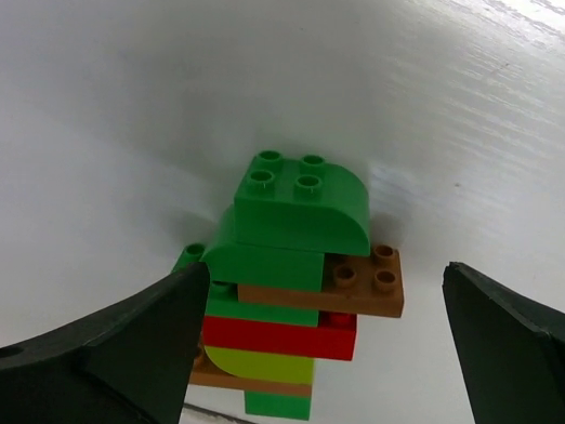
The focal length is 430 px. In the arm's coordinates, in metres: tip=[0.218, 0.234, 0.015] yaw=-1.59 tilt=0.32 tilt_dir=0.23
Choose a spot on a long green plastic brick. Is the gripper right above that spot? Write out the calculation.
Long green plastic brick: pixel (306, 203)
Where the gripper would land: (325, 263)
Error right in the image ≈ -0.005 m
Error up in the image ≈ 0.024 m
Image right, in the arm's axes = (cos(yaw), sin(yaw)) = (cos(-1.59), sin(-1.59)) = (-0.019, -1.000)
Image up, in the arm's axes = (-sin(yaw), cos(yaw)) = (1.000, -0.019)
Move = error right × image right + error up × image up = -0.005 × (-0.019, -1.000) + 0.024 × (1.000, -0.019) = (0.024, 0.005) m
Goal = tip + move = (0.218, 0.234) + (0.024, 0.005) = (0.242, 0.239) m
Length of the move = √(0.024² + 0.005²) = 0.025 m
Lined up (within 0.02 m)? 0.025 ≥ 0.02, so no
